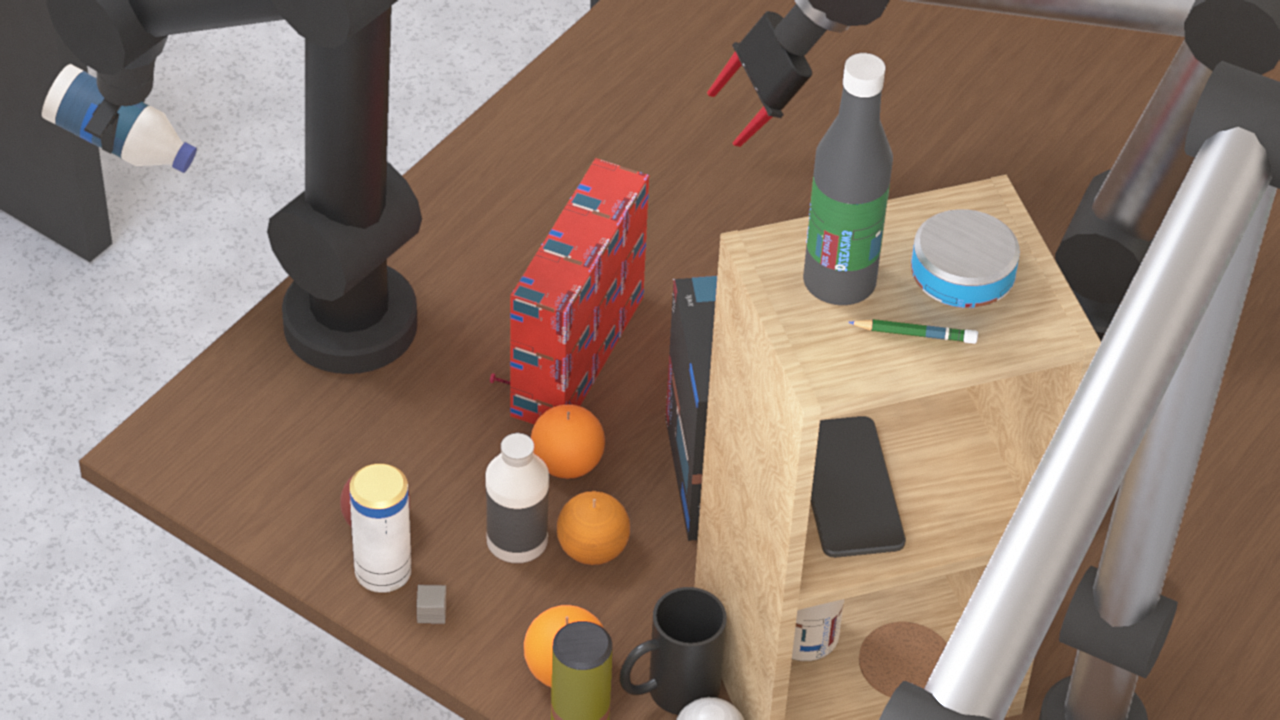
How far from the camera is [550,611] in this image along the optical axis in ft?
8.96

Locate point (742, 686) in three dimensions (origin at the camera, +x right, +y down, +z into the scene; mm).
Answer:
(93, 295, 2696)

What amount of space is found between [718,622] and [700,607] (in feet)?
0.07

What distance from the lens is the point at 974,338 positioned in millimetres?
2366

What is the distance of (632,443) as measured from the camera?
2954 mm

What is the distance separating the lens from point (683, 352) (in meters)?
2.79

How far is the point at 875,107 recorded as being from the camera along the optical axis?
2.26 m

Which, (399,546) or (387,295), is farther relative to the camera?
(387,295)

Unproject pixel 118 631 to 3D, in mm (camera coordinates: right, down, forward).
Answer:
(-658, 343, 3768)

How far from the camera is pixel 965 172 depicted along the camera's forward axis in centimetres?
322.6

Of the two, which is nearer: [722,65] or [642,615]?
[642,615]

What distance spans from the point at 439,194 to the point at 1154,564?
38.94 inches

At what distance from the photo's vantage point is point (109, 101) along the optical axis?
9.832 ft

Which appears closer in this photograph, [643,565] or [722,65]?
[643,565]

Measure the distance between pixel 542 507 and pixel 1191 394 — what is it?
0.69 m

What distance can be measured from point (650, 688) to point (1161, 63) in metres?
1.06

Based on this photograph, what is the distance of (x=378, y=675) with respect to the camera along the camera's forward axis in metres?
3.73
